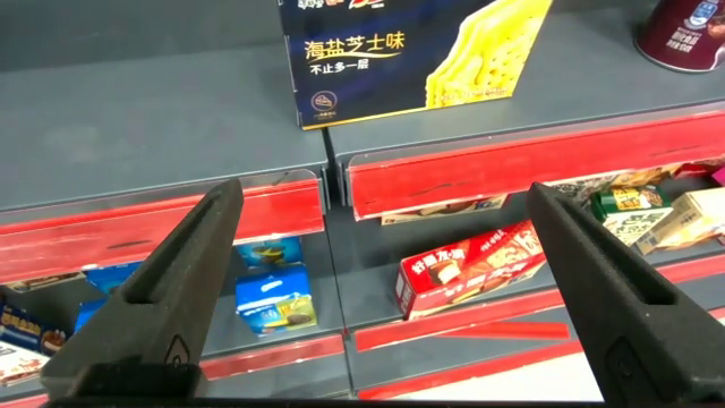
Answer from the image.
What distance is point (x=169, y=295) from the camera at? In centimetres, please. 7.7 centimetres
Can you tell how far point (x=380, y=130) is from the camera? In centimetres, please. 24.3 centimetres
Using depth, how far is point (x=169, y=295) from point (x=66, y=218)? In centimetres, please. 18.8 centimetres
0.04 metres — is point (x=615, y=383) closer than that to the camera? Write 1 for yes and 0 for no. 0
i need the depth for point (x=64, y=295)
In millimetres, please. 565 millimetres
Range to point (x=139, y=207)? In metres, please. 0.218 metres
